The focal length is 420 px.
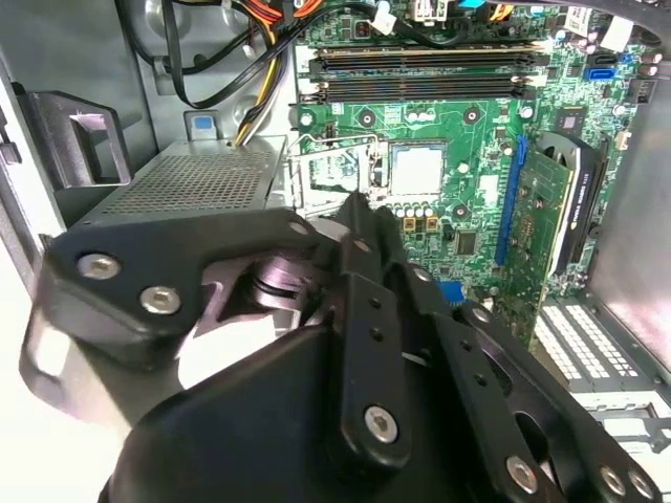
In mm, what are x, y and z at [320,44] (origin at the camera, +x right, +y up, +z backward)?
(-9, 134, -271)

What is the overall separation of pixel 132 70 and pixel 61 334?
0.863 ft

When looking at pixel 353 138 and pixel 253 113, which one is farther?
pixel 353 138

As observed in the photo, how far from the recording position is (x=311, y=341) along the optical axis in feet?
0.28

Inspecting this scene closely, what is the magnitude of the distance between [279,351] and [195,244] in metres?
0.03

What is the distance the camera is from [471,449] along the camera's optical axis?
70 millimetres

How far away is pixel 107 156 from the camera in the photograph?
16.8 cm

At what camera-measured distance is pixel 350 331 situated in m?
0.08

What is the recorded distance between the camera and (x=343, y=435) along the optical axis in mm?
60

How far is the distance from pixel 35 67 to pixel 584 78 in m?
0.32

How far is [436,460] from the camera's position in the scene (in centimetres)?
7.2

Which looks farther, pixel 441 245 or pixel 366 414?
pixel 441 245

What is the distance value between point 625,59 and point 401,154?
16.0 centimetres

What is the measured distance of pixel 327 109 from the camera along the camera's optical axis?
0.29 metres

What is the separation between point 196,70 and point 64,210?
0.505 ft

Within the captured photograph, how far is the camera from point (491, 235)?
1.127ft

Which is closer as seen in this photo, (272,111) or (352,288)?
(352,288)

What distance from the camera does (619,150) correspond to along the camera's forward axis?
307 mm

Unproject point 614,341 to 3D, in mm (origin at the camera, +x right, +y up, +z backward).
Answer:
(222, -73, -325)

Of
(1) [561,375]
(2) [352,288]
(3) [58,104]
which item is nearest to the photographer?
(2) [352,288]

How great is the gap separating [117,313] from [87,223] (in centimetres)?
14.0

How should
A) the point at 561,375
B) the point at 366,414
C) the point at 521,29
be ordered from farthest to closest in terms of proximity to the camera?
the point at 561,375, the point at 521,29, the point at 366,414

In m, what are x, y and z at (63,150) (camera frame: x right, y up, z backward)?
(-0.106, 0.039, -0.161)
